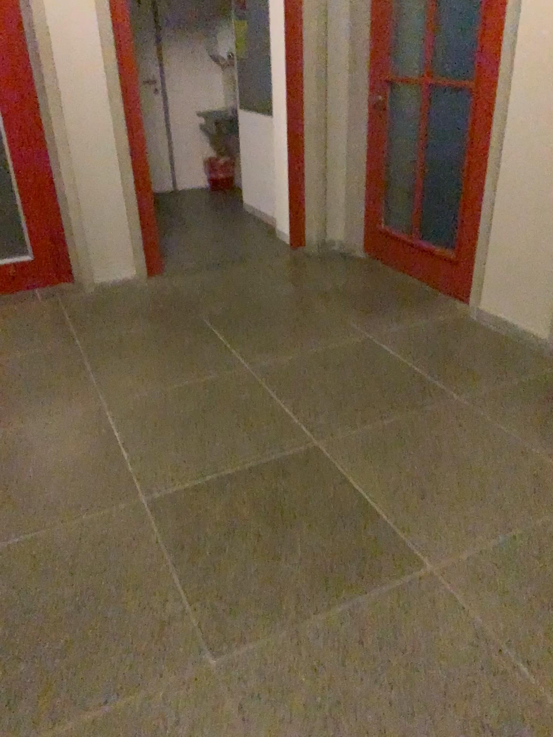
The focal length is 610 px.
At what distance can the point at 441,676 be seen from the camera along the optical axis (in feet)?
4.84

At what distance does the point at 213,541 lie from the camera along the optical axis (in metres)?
1.90

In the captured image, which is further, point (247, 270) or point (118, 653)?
point (247, 270)

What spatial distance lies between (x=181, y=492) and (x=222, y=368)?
864 mm

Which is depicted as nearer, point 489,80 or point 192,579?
point 192,579

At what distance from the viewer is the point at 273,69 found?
409cm

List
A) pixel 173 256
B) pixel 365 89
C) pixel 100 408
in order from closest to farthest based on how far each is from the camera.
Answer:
pixel 100 408, pixel 365 89, pixel 173 256

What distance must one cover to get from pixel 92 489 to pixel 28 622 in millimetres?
538

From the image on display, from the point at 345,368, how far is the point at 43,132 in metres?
2.19

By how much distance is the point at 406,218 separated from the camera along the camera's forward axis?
3793 mm

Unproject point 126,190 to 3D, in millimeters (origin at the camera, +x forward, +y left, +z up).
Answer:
(3697, 895, 1027)

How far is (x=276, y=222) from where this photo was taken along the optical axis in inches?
178

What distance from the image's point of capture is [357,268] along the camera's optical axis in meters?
4.02

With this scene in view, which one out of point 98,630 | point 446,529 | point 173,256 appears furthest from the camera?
point 173,256

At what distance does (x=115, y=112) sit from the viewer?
3.47m

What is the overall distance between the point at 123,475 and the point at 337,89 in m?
2.98

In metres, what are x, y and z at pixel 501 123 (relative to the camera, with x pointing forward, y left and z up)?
(2.87, -1.05, 1.11)

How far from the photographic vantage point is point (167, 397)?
2.65m

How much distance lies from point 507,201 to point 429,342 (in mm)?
749

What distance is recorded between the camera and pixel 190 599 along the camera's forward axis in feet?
5.59

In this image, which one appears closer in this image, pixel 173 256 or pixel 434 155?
pixel 434 155

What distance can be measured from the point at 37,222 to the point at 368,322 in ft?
6.86

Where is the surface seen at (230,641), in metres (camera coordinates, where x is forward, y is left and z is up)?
(1.58, 0.12, -0.72)
